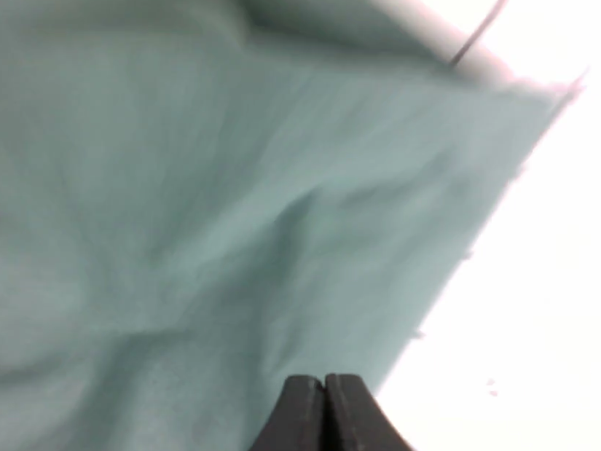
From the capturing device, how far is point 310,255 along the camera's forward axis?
0.283m

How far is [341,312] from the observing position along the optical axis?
0.285m

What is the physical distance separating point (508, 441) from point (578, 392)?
0.040m

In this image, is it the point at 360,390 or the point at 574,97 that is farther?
the point at 574,97

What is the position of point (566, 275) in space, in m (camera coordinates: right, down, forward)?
(0.122, 0.023, 0.302)

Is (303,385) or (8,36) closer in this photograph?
(303,385)

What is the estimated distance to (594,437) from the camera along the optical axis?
30.3cm

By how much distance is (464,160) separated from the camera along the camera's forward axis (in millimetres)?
290

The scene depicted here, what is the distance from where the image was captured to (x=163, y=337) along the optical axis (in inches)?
10.71

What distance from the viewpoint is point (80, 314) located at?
10.51 inches

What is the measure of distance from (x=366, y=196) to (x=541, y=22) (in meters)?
0.114

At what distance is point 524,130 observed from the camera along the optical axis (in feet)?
0.979

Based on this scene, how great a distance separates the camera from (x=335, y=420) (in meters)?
0.095

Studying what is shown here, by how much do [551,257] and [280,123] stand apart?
0.450 feet

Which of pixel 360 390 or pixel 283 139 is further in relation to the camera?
pixel 283 139

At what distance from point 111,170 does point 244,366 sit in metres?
0.098

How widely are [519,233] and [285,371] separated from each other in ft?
0.401

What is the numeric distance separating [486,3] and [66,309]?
226mm

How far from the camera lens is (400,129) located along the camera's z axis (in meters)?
0.288

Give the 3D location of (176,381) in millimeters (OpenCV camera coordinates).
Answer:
(-51, 65, 271)

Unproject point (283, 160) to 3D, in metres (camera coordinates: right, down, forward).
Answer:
(-0.007, -0.028, 0.282)
